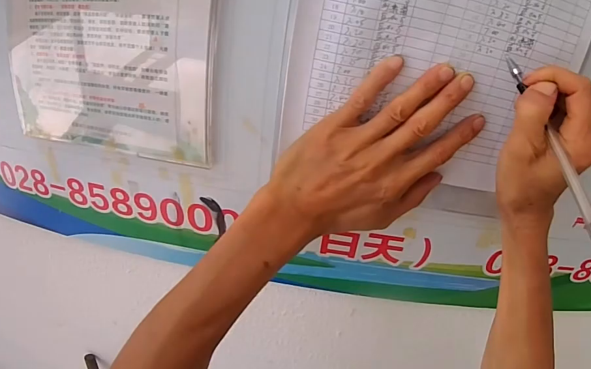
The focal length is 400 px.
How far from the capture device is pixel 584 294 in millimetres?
370

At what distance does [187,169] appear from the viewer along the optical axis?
0.345 metres

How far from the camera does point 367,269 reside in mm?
384

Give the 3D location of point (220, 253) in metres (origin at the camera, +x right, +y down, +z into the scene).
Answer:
(-0.055, 0.049, 0.282)

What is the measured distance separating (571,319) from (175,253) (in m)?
0.698

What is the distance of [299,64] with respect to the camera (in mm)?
268

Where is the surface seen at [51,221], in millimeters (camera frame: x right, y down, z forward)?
(-301, 46, 421)

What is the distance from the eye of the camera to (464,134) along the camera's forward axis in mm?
267

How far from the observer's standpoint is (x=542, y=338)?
0.890ft

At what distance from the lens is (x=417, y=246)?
35.9 centimetres

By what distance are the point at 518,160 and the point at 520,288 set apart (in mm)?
112

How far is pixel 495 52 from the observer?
0.784 feet

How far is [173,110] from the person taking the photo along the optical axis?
0.305 m

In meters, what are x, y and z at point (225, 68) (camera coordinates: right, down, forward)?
(-0.054, -0.084, 0.287)

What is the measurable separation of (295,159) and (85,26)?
0.665 feet
